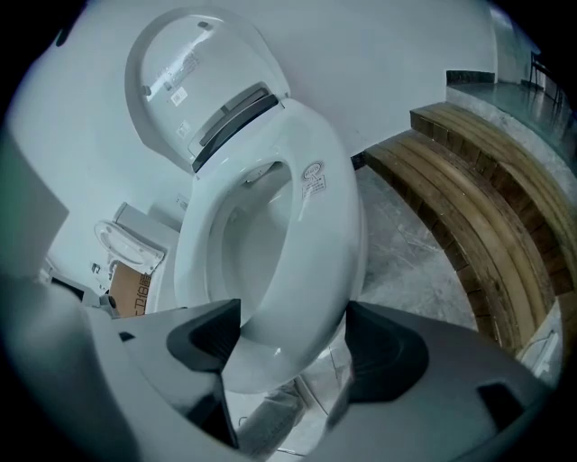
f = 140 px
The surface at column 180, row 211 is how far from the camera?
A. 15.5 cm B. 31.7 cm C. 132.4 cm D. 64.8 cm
D
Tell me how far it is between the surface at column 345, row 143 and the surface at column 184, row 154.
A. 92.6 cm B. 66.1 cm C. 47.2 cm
B
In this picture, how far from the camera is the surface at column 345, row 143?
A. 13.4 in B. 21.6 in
B
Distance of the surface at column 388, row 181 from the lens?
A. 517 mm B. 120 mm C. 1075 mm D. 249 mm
A
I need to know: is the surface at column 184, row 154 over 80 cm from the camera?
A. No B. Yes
A
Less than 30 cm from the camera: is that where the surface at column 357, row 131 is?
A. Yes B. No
B
